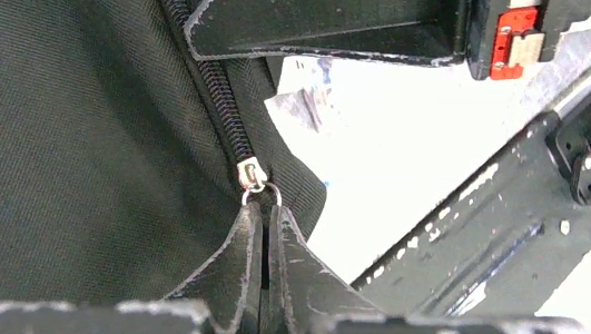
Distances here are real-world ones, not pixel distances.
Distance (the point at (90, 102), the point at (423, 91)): 22.7 centimetres.
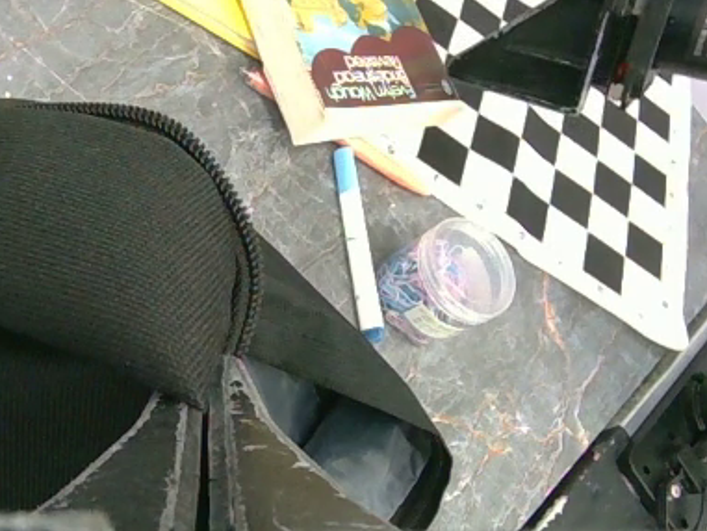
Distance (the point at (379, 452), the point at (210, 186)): 24.9 centimetres.
